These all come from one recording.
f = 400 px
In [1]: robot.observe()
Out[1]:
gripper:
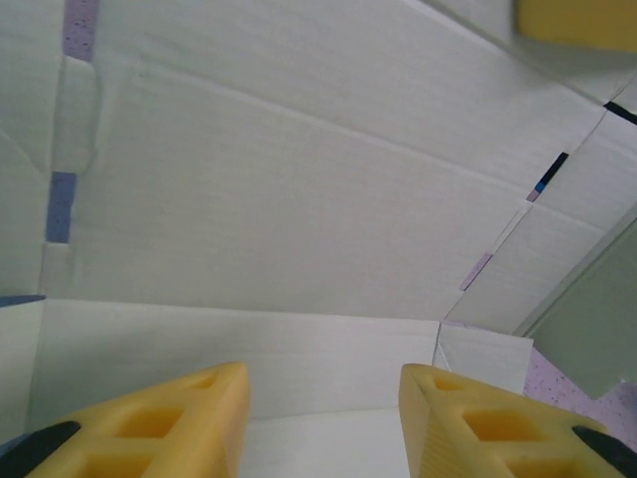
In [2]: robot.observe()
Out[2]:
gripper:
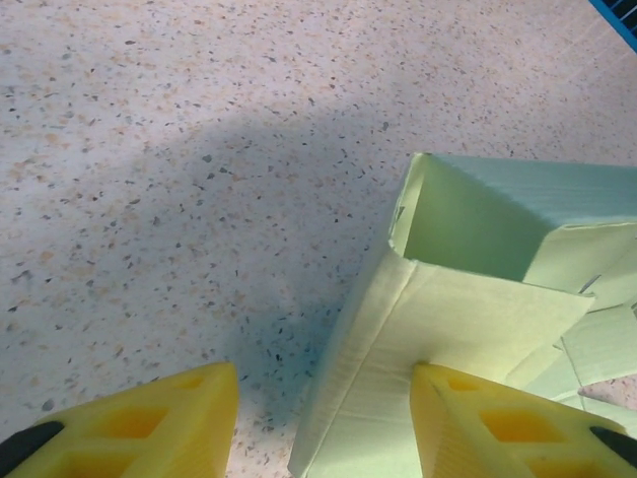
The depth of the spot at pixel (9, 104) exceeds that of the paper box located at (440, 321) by 73 mm.
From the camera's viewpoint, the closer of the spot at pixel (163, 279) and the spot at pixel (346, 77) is the spot at pixel (163, 279).
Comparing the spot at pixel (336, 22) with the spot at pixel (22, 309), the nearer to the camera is the spot at pixel (22, 309).
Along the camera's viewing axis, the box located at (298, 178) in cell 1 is 109 mm out.
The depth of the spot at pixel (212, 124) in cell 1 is 93 mm.
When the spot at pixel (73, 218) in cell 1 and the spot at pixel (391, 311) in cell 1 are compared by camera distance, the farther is the spot at pixel (391, 311) in cell 1.
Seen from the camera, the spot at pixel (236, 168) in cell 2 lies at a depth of 183 mm.
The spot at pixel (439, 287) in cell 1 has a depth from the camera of 160 mm.
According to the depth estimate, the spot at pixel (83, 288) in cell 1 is 109 mm from the camera.
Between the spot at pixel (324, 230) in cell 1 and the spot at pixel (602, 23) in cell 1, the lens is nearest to the spot at pixel (602, 23) in cell 1.
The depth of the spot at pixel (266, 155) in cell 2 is 192 mm.
